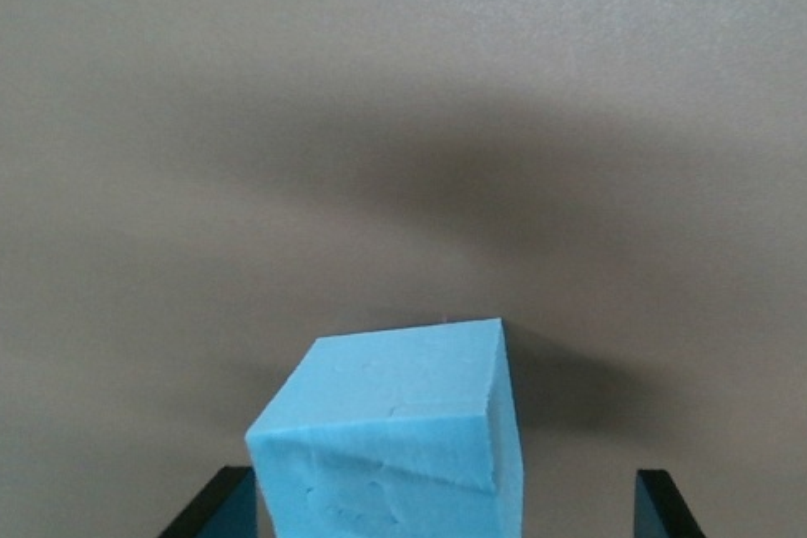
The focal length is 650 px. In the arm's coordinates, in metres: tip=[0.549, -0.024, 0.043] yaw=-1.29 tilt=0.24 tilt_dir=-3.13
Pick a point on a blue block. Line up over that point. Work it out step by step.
Blue block: at (386, 447)
Where the gripper would land: (448, 481)
Gap right in the picture ≈ -0.012 m
Gap up in the picture ≈ 0.019 m
Picture right, in the arm's axes = (cos(yaw), sin(yaw)) = (cos(-1.29), sin(-1.29)) = (0.277, -0.961)
Picture up, in the arm's axes = (-sin(yaw), cos(yaw)) = (0.961, 0.277)
Move = gap right × picture right + gap up × picture up = -0.012 × (0.277, -0.961) + 0.019 × (0.961, 0.277) = (0.015, 0.017) m
Target = tip + move = (0.549, -0.024) + (0.015, 0.017) = (0.564, -0.007) m
Distance to move = √(0.015² + 0.017²) = 0.023 m
Lined up before moving (within 0.02 m)? 0.023 ≥ 0.02, so no
